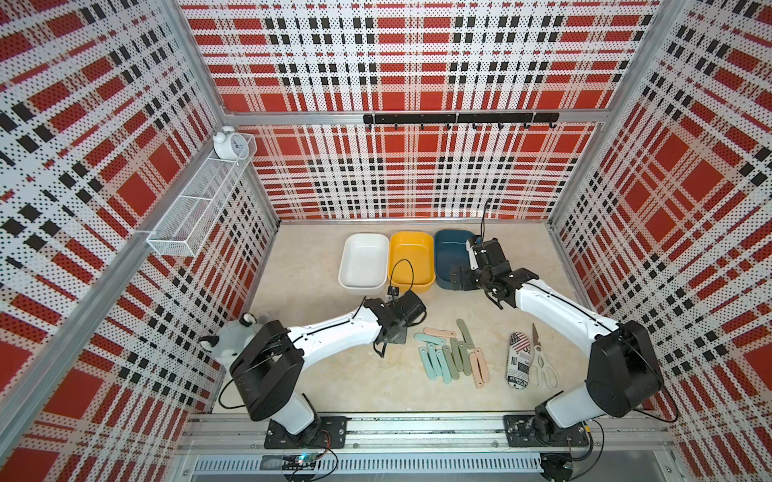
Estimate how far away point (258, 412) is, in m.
0.430
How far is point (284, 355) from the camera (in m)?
0.438
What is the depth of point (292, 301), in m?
0.995
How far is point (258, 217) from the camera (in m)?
1.166
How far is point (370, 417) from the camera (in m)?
0.781
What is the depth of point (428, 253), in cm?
112.0
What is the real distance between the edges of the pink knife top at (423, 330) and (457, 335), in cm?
10.5
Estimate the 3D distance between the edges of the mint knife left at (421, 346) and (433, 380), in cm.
9.8
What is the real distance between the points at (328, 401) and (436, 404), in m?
0.296
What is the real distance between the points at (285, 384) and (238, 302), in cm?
69.8
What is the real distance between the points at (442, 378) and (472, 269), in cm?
32.4
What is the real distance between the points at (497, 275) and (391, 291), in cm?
27.9
